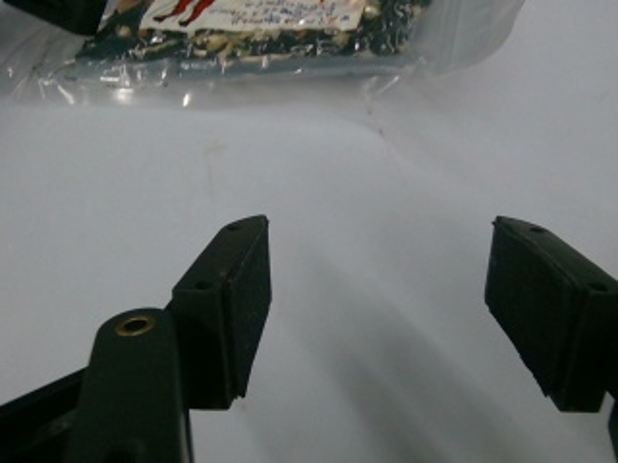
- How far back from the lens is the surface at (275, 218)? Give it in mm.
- 165 mm
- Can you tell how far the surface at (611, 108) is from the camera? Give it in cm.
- 16.5 cm
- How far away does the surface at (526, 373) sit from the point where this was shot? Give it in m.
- 0.121 m
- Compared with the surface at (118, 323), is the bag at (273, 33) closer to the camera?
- no
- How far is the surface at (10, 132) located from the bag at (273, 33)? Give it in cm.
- 13.8 cm
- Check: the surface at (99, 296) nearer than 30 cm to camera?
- yes
